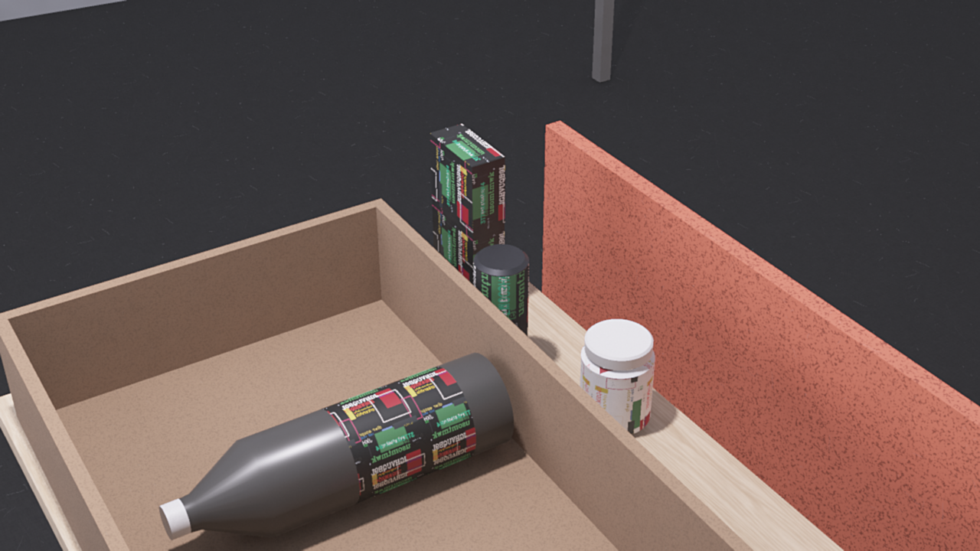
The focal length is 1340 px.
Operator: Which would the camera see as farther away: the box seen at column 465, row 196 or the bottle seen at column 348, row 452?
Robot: The box is the more distant one.
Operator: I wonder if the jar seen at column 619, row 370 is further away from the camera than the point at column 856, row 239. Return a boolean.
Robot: False
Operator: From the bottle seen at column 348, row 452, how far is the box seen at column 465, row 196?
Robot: It's about 0.32 metres.
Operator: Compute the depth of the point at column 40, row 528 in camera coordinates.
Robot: The camera is 2.08 metres from the point at column 40, row 528.
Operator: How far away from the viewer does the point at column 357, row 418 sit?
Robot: 1.14 metres or so.
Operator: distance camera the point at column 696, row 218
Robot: The camera is 1.38 metres from the point at column 696, row 218.
